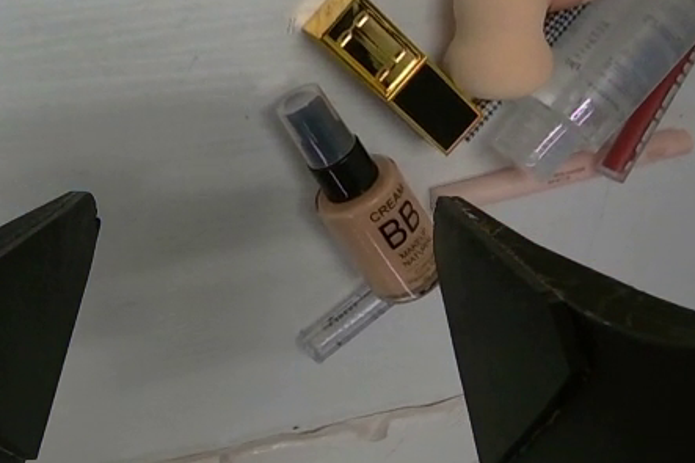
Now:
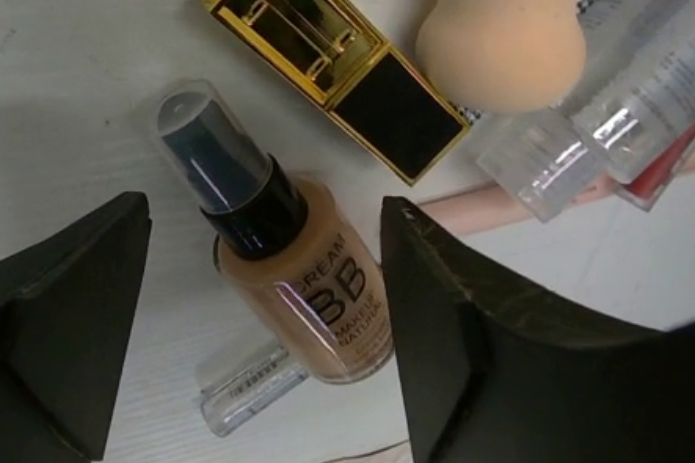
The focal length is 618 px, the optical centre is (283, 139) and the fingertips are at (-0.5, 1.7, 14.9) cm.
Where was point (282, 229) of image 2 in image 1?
[361, 179]
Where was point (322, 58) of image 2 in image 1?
[385, 67]
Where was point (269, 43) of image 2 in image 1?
[353, 57]
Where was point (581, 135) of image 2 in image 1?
[561, 118]
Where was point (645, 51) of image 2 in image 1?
[593, 58]
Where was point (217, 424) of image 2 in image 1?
[312, 351]
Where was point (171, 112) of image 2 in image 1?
[292, 101]
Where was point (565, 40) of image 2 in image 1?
[537, 49]
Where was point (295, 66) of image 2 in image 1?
[369, 72]
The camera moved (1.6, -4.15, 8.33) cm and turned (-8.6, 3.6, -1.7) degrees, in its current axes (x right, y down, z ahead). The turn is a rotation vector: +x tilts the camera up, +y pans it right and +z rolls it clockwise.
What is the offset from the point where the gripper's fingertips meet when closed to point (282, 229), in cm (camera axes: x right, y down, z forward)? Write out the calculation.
Same point in image 1: (361, 179)
Lens distortion: small
Corrected for the turn = (361, 179) rotated by (8.6, -3.6, 1.7) degrees = (322, 88)
Shift in y = 88 - 229 = -141 px
Pixels from centre = 88 - 139 = -51 px
Depth = (focal length * move down - pixels from centre * move ahead) / shift = (618 * (-4.15) - (-51) * 8.33) / (-141) = (-2564.7 - (-424.83)) / (-141) = -2139.87 / (-141) = 15.2 cm
Right of the camera = (x - centre x) * depth / focal length = (282 - 283) * 15.2 / 618 = 0.0 cm
Down from the camera = (y - centre y) * depth / focal length = (229 - 139) * 15.2 / 618 = 2.2 cm
From the fingertips = (right, down, depth) - fingertips = (0.0, 2.2, 15.2) - (-0.5, 1.7, 14.9) = (0.5, 0.5, 0.3) cm
Would the fingertips close on that exact spot? yes
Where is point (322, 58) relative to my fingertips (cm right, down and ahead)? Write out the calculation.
Same point in image 1: (385, 67)
Lens distortion: small
Corrected for the turn = (385, 67) rotated by (8.6, -3.6, 1.7) degrees = (351, -26)
Shift in y = -26 - 58 = -84 px
Pixels from centre = -26 - 139 = -165 px
Depth = (focal length * move down - pixels from centre * move ahead) / shift = (618 * (-4.15) - (-165) * 8.33) / (-84) = (-2564.7 - (-1374.45)) / (-84) = -1190.25 / (-84) = 14.2 cm
Right of the camera = (x - centre x) * depth / focal length = (322 - 283) * 14.2 / 618 = 0.9 cm
Down from the camera = (y - centre y) * depth / focal length = (58 - 139) * 14.2 / 618 = -1.9 cm
From the fingertips = (right, down, depth) - fingertips = (0.9, -1.9, 14.2) - (-0.5, 1.7, 14.9) = (1.4, -3.6, -0.7) cm
Would the fingertips close on that exact spot? no
